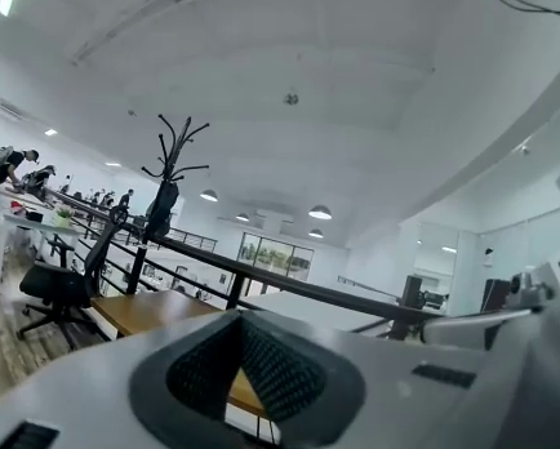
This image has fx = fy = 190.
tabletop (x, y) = x=147, y=310
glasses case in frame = nope
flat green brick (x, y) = no flat green brick visible
